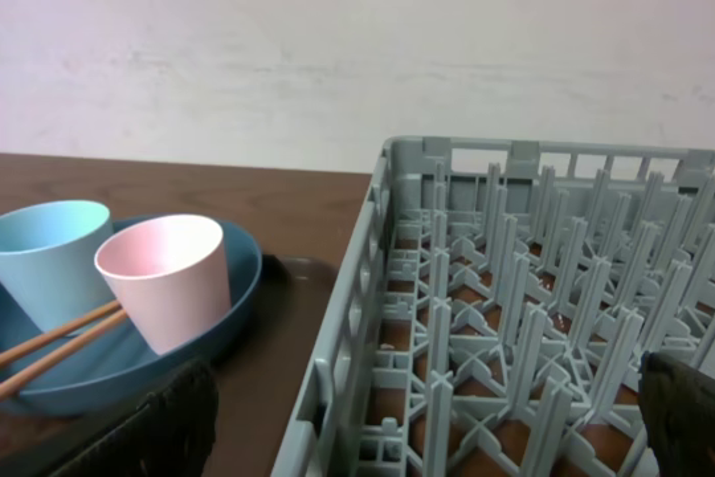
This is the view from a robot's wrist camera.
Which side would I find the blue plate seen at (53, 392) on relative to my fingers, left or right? Left
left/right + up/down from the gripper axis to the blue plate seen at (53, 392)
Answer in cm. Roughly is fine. 20 cm left; 10 cm down
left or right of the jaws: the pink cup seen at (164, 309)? Left
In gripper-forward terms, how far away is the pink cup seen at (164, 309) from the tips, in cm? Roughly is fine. Approx. 15 cm
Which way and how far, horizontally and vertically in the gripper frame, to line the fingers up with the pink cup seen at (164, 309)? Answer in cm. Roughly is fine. 16 cm left; 8 cm down
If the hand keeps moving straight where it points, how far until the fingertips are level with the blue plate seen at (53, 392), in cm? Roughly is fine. Approx. 10 cm
